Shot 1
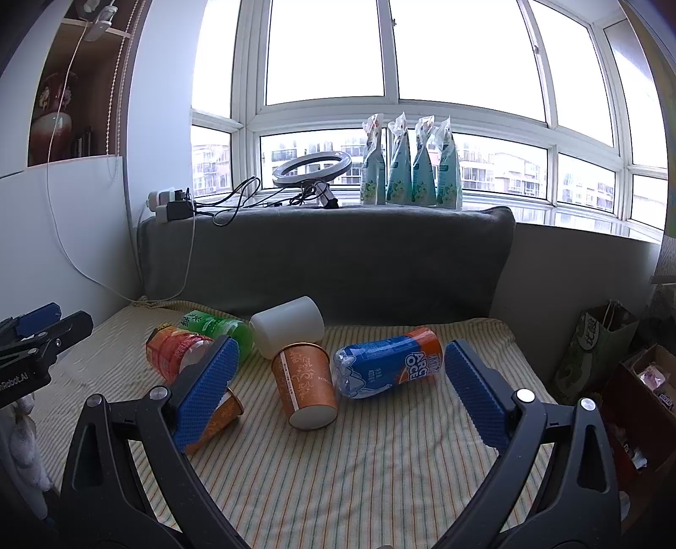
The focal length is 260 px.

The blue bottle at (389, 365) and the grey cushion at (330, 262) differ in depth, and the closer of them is the blue bottle.
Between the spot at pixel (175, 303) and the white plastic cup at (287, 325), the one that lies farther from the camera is the spot at pixel (175, 303).
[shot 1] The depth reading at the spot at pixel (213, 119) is 0.840 m.
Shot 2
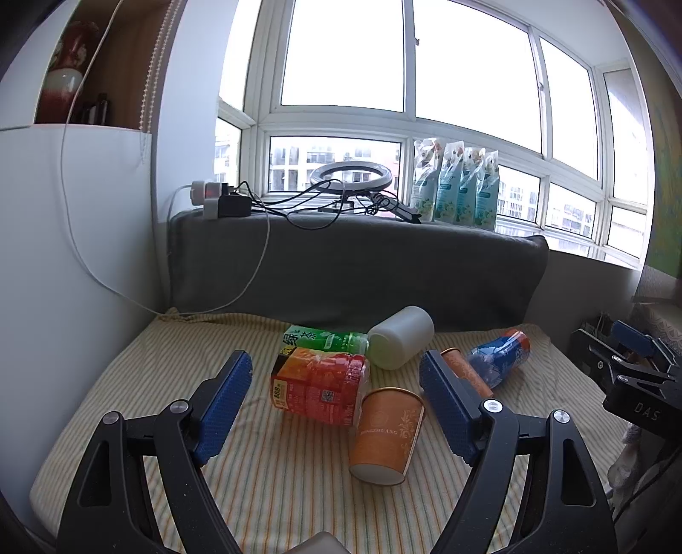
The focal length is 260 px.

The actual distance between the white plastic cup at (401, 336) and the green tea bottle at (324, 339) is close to 0.104 m.
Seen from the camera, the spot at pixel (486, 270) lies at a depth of 0.477 m.
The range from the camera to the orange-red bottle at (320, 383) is 0.244 m.
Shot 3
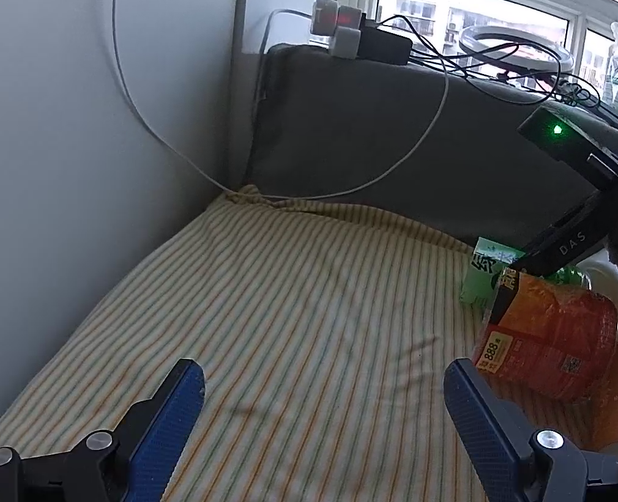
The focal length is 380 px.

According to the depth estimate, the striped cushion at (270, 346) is 0.257 m from the camera.
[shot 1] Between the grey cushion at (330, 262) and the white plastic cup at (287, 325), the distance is 0.154 m.
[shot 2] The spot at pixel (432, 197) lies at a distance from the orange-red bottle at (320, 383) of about 0.536 m.
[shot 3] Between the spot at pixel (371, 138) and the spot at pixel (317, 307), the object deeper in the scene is the spot at pixel (371, 138).
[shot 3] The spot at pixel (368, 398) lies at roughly 0.225 m from the camera.
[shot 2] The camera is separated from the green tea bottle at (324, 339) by 0.336 m.
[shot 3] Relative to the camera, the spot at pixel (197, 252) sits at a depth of 0.352 m.
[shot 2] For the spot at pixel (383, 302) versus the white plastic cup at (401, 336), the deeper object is the spot at pixel (383, 302).
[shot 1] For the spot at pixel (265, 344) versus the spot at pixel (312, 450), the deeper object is the spot at pixel (265, 344).
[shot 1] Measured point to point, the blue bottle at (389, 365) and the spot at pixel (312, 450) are 0.124 m apart.
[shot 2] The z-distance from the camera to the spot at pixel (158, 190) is 0.442 m.
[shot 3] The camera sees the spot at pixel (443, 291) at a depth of 0.336 m.
